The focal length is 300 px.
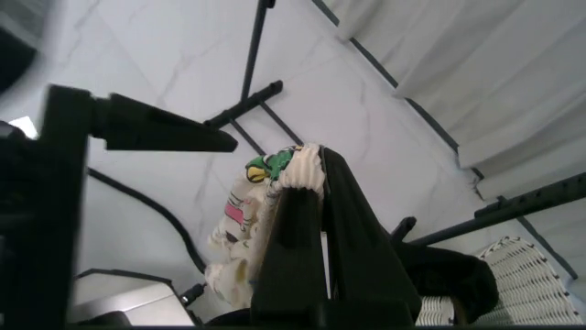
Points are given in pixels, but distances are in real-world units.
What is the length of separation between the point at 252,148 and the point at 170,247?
0.416m

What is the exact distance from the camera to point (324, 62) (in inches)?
52.31

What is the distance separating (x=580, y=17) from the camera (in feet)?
2.733

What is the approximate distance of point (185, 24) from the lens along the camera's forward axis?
3.973ft

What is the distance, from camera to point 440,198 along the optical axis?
118.2 centimetres

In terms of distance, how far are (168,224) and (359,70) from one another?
1.032 meters

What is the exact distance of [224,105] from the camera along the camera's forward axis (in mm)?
1100

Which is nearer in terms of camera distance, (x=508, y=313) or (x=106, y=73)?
(x=508, y=313)

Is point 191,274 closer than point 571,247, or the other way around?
point 191,274

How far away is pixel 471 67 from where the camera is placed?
3.671 ft

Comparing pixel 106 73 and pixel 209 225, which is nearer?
pixel 209 225

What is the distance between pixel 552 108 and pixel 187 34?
4.394 ft

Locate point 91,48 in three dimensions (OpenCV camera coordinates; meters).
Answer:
(-0.710, -0.421, 1.049)

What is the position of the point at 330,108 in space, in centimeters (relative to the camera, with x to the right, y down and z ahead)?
(16.9, -23.7, 123.0)

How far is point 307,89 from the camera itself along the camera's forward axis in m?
1.239

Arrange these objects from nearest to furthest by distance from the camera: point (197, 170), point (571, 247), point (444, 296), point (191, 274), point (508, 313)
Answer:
point (444, 296), point (508, 313), point (191, 274), point (197, 170), point (571, 247)

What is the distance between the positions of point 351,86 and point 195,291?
103.0 cm

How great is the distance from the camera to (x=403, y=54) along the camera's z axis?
128.6cm

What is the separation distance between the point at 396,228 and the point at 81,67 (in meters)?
1.238

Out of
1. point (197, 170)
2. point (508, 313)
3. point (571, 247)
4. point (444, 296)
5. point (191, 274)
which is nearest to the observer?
point (444, 296)

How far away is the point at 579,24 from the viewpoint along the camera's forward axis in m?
0.841

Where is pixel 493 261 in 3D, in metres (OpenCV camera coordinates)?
(0.486, 0.229, 0.702)

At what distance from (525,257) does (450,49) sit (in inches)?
31.63
